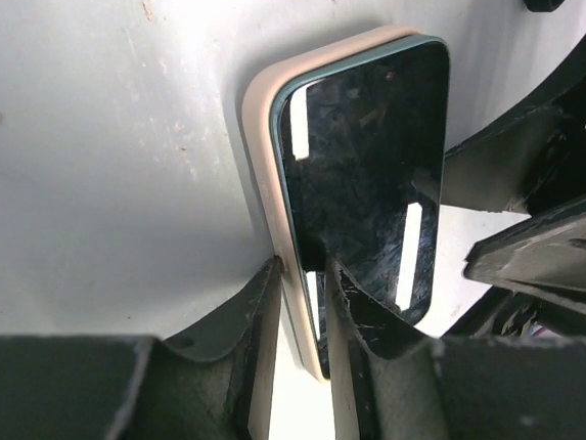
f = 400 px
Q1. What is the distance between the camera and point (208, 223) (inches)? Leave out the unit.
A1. 5.0

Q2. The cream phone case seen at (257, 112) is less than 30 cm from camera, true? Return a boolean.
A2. true

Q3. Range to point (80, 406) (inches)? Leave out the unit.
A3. 1.2

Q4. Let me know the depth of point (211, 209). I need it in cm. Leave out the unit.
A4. 12.5

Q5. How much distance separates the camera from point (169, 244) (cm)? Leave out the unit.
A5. 12.0

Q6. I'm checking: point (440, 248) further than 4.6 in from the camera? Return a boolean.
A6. true

